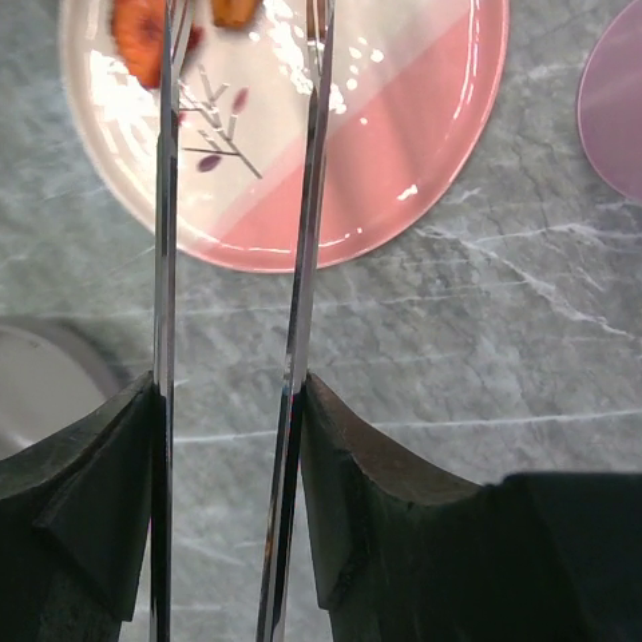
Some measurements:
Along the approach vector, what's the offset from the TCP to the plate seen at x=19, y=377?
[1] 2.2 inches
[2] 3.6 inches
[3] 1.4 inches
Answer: 2
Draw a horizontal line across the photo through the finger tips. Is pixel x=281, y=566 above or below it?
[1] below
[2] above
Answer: 1
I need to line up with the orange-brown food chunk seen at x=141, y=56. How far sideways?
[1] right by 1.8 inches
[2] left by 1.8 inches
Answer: 2
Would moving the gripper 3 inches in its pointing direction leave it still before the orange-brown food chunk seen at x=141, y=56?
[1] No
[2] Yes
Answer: 2
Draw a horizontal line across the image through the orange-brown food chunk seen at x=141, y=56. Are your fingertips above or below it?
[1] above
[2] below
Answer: 2
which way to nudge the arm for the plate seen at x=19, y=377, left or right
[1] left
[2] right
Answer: 1
